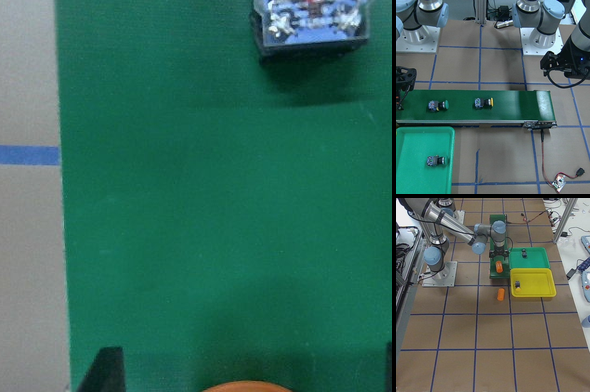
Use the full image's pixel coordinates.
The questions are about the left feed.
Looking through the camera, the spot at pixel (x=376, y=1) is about 14.9 cm away.
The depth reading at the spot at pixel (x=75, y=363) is 16.9 cm.
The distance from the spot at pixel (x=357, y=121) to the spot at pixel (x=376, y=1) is 4.2 cm.
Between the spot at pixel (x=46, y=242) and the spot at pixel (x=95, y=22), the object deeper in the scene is the spot at pixel (x=46, y=242).
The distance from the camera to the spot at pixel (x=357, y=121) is 15.4 cm.
